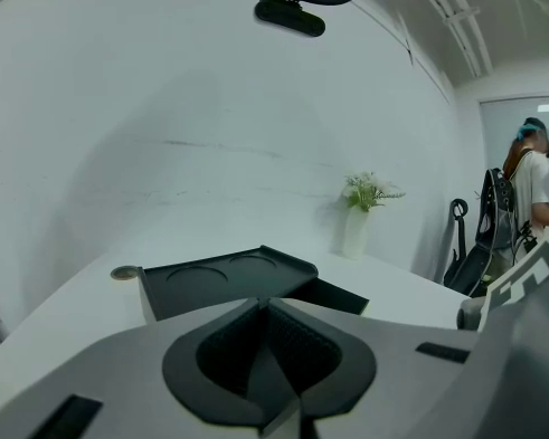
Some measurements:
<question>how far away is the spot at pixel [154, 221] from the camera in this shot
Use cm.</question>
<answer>around 36.7 centimeters</answer>
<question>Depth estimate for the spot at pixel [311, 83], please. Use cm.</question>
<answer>around 47.5 centimeters</answer>
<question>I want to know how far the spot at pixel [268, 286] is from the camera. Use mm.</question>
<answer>around 215 millimeters</answer>
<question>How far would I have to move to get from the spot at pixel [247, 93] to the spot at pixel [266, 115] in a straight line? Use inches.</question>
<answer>around 3.3 inches</answer>
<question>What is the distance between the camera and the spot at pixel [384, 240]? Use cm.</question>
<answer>around 74.6 centimeters</answer>
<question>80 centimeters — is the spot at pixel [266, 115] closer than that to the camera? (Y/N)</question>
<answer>Y</answer>
